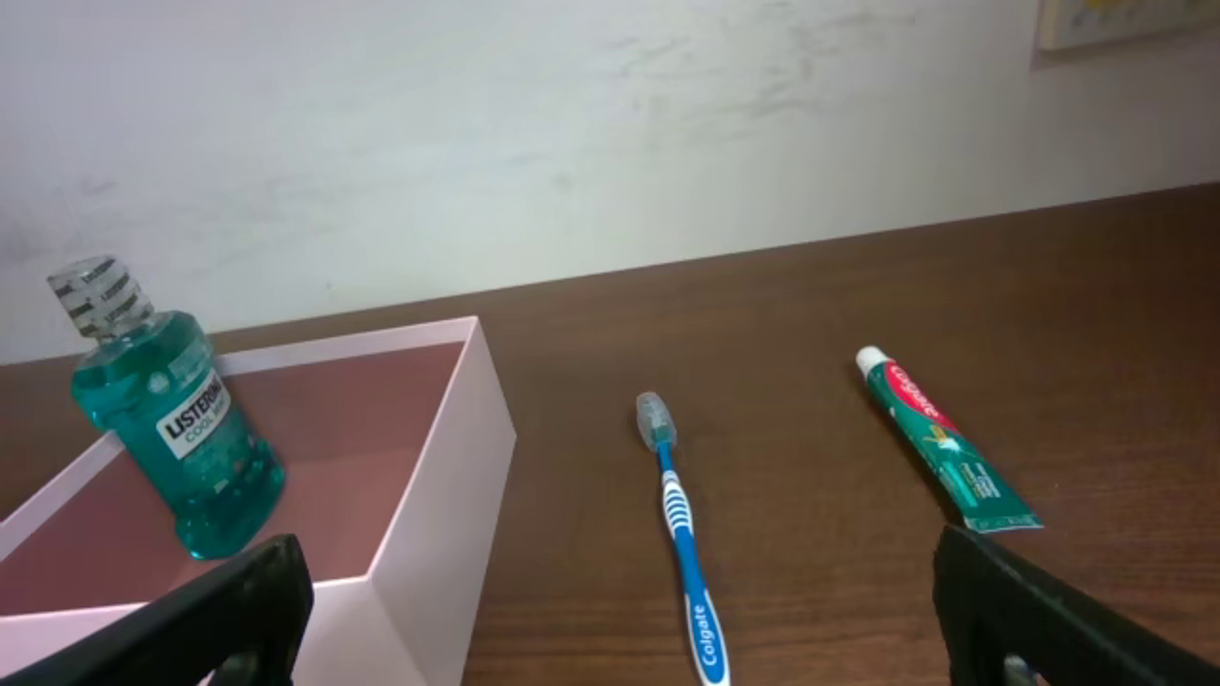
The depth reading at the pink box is 41.6 centimetres.
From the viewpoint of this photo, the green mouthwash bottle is 30.8 centimetres away.
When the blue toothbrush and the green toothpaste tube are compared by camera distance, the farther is the blue toothbrush.
